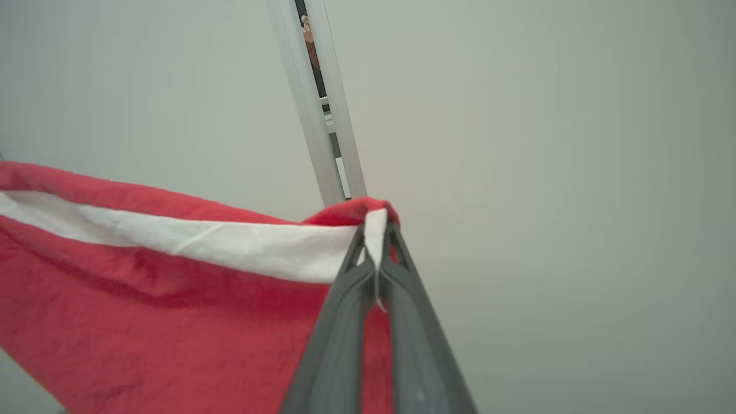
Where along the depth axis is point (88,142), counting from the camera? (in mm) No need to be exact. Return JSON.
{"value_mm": 606}
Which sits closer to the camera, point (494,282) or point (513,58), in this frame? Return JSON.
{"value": "point (513,58)"}
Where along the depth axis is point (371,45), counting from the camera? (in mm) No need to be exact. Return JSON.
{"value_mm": 410}
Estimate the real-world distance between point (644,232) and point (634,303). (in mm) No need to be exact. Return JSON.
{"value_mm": 117}
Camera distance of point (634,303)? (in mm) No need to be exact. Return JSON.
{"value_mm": 420}
